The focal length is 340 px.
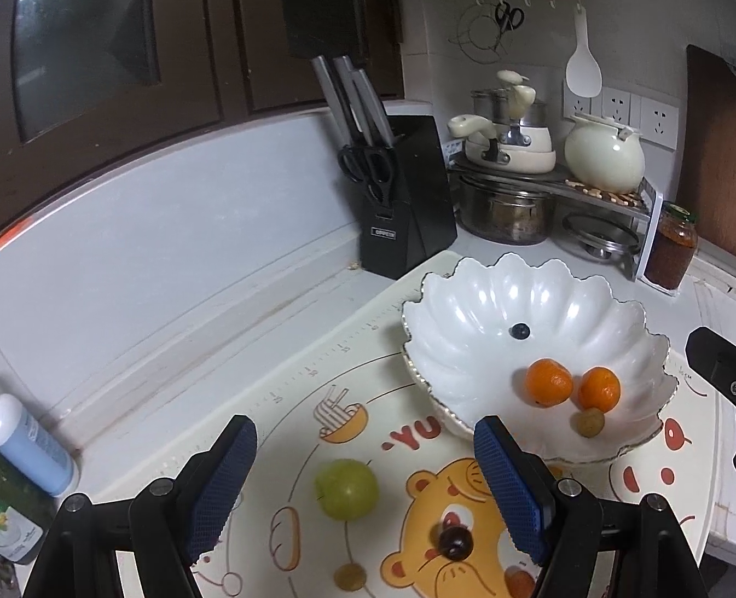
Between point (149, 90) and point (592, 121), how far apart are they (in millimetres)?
649

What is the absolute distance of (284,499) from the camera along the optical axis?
238 mm

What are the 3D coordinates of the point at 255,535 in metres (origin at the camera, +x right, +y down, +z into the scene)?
(-0.091, 0.187, 0.209)

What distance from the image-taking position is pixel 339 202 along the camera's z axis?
51.1 cm

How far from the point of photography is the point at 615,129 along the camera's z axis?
39.1cm

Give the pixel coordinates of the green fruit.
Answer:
(346, 488)

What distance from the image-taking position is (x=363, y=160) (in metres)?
0.411

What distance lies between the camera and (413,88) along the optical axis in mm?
602

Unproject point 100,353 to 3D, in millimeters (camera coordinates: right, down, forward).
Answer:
(-305, 53, 290)

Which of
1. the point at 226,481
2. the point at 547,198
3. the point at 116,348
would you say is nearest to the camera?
the point at 226,481

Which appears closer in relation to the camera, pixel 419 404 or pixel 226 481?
pixel 226 481

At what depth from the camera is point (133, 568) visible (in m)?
0.166

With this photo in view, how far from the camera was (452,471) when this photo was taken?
0.249 metres

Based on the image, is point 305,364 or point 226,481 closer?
point 226,481

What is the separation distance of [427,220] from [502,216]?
175 millimetres

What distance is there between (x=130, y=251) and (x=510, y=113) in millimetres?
567

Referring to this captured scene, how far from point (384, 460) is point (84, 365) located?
0.345 metres

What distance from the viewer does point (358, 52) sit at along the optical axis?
49.9cm
